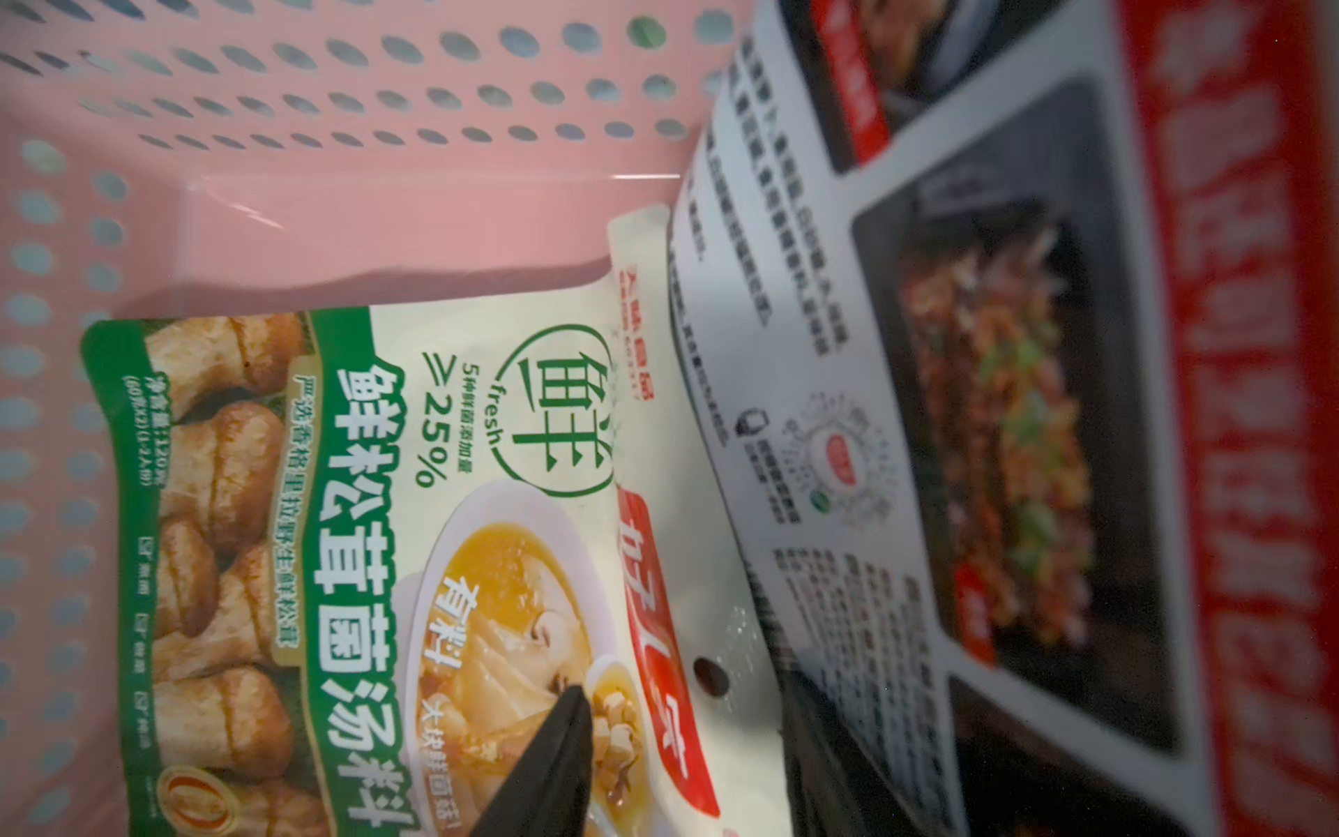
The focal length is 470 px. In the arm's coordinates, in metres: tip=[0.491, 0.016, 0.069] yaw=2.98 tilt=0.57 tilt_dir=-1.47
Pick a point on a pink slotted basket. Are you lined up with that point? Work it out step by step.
Pink slotted basket: pixel (253, 155)
Going straight down, the gripper lands at: (685, 683)
Gap right in the picture ≈ -0.146 m
Gap up in the picture ≈ 0.139 m
Picture right, in the arm's axes = (cos(yaw), sin(yaw)) = (cos(2.98), sin(2.98)) = (-0.987, 0.161)
Picture up, in the arm's axes = (-sin(yaw), cos(yaw)) = (-0.161, -0.987)
Move = gap right × picture right + gap up × picture up = -0.146 × (-0.987, 0.161) + 0.139 × (-0.161, -0.987) = (0.122, -0.161) m
Goal = tip + move = (0.491, 0.016) + (0.122, -0.161) = (0.613, -0.145) m
Distance to move = √(0.122² + (-0.161)²) = 0.202 m
Lined up (within 0.02 m)? 0.202 ≥ 0.02, so no
